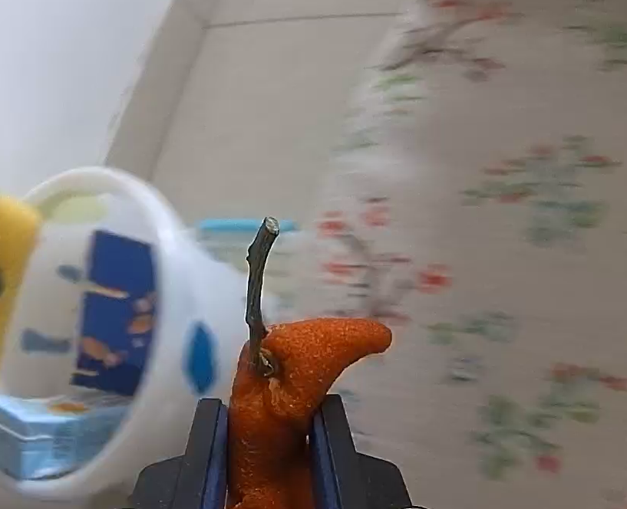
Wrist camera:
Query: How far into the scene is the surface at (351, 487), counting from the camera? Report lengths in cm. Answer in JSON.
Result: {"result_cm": 8.0}
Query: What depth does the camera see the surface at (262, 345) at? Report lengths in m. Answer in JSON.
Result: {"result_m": 0.107}
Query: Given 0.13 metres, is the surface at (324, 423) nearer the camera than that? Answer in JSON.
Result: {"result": true}
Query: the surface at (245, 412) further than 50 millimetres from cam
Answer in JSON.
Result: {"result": true}
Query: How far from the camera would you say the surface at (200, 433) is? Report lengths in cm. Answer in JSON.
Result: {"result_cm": 9.5}
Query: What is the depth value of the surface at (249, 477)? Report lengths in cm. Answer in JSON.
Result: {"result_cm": 9.9}
